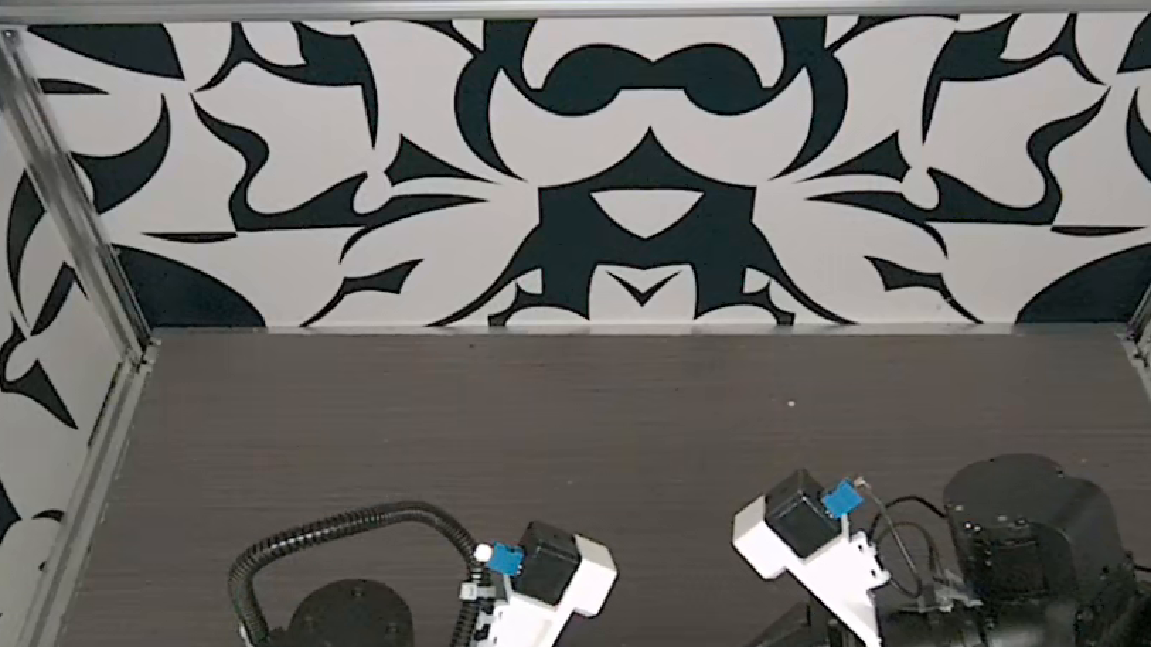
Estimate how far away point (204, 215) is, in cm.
115.7
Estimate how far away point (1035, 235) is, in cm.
118.0
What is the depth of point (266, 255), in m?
1.193
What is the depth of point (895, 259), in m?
1.218
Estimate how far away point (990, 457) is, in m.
0.516
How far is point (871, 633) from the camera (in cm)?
53.3
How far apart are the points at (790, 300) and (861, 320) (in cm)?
9.0
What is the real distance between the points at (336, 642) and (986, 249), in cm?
94.5
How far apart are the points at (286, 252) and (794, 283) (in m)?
0.572
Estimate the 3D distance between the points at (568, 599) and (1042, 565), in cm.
22.4
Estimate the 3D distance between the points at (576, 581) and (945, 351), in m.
0.844
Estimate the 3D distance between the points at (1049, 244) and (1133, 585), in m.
0.782
